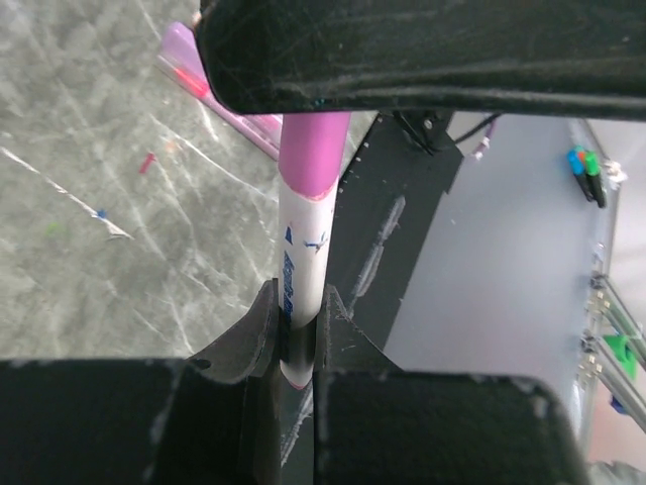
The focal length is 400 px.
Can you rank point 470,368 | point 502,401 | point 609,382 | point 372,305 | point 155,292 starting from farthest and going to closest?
point 609,382
point 470,368
point 372,305
point 155,292
point 502,401

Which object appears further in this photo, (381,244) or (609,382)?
(609,382)

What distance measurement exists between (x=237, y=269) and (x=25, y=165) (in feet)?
0.471

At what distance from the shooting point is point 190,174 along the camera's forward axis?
28.2cm

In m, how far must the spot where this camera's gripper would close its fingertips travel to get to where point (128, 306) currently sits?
0.154

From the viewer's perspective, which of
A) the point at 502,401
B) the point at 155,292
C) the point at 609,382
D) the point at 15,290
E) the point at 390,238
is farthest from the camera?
the point at 609,382

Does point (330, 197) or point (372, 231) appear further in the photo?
point (372, 231)

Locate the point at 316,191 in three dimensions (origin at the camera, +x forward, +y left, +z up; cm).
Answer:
(7.8, 0.1, 1.0)

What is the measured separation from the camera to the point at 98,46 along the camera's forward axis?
256mm

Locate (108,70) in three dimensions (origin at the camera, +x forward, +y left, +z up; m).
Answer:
(0.258, 0.141, 0.115)

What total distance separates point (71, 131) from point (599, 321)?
2.595 feet

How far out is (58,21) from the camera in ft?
0.800

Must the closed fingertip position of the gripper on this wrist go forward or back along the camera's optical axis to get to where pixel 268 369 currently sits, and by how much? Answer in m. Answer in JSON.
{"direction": "back", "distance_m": 0.073}

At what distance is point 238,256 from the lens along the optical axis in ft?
0.973

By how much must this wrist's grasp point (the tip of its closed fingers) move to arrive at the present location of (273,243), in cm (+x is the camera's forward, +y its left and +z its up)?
(16.6, 3.3, 1.9)

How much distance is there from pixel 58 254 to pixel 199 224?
0.088m

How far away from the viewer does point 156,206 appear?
0.871 ft

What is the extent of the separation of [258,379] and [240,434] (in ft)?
0.036

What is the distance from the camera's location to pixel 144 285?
0.255 metres

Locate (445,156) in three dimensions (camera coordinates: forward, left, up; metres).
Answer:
(0.463, -0.146, 0.104)

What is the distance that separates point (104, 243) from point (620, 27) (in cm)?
26.1

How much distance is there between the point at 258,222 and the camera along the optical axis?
31.0 centimetres

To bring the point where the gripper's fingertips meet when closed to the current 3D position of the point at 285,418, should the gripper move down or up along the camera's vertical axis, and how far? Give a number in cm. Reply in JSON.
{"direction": "down", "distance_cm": 11.3}

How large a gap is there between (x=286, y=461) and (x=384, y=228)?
218 millimetres

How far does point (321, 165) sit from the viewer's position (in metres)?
0.073

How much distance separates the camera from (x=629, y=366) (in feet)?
2.414

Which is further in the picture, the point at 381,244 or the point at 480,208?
the point at 480,208
